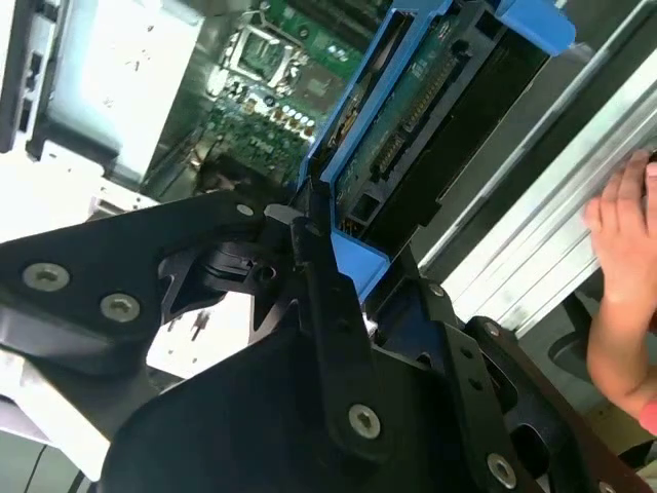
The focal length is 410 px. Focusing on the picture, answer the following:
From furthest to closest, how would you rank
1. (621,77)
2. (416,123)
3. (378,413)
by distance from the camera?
(621,77) → (416,123) → (378,413)

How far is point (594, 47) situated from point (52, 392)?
34.0 centimetres

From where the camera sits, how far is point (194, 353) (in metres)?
0.65

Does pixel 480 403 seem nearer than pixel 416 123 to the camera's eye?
Yes

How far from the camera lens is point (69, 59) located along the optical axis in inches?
10.88

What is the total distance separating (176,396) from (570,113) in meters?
0.32

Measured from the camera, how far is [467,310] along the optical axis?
1.961 ft

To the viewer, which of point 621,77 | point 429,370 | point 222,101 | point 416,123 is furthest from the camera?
point 222,101

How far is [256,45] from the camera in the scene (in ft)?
1.31

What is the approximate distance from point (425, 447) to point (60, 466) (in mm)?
1501

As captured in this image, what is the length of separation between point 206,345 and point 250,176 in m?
0.35

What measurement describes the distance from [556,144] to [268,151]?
0.28 m

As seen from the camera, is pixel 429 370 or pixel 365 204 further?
pixel 365 204

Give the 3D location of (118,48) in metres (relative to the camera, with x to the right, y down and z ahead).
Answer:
(-0.141, -0.133, 0.273)

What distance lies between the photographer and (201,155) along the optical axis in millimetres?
432

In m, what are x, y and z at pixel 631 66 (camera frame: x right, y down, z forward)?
(0.198, -0.116, 0.261)

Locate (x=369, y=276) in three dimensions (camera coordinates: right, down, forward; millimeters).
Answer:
(13, 10, 128)

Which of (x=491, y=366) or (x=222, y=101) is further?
(x=222, y=101)

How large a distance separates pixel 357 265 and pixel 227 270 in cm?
4.0

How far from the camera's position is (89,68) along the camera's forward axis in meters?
0.28

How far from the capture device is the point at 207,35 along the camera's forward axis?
0.29 m

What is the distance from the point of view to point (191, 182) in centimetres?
40.2

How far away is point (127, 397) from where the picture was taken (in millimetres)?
63
